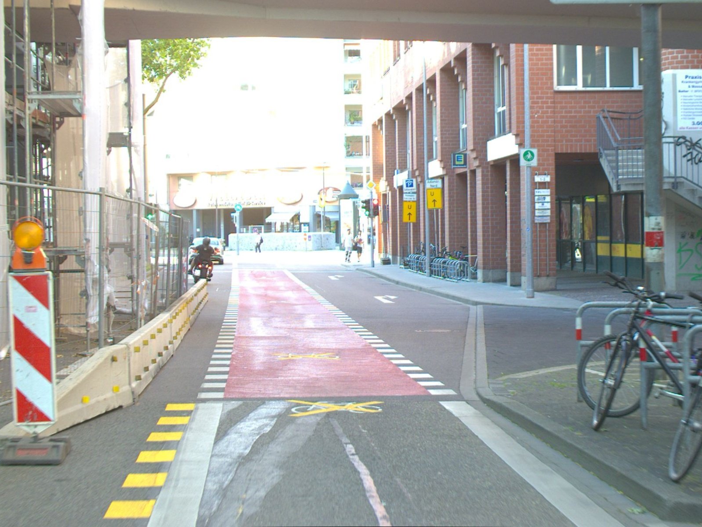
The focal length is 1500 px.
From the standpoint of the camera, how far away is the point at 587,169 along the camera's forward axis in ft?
156

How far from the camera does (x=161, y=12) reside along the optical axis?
23.3m

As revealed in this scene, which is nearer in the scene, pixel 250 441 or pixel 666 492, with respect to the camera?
pixel 666 492

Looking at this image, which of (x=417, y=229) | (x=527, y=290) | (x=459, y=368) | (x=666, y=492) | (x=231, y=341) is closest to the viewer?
(x=666, y=492)

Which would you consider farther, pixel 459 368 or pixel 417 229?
pixel 417 229

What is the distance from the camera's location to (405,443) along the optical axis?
37.5 feet

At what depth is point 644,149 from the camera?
130 feet

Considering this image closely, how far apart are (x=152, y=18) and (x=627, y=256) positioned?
26.7m

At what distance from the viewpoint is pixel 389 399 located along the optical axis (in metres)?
14.6

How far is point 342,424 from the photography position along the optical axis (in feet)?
41.5

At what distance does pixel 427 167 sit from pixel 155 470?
173 ft

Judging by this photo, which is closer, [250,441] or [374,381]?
[250,441]

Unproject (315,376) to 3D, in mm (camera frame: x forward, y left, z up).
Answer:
(17262, 405, -1283)

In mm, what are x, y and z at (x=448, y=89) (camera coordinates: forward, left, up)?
(58321, -3793, 6692)

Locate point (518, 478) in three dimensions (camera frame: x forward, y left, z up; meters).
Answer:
(9.85, -1.10, -1.40)

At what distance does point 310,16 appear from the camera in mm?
24066

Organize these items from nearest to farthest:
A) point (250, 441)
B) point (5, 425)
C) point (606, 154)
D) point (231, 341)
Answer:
1. point (250, 441)
2. point (5, 425)
3. point (231, 341)
4. point (606, 154)

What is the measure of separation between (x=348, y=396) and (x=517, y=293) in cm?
2586

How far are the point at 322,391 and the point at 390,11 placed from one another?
10.0m

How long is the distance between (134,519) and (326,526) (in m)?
1.09

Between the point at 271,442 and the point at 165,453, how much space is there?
1073mm

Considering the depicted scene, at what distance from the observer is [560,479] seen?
9.83 meters

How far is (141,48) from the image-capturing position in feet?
90.4
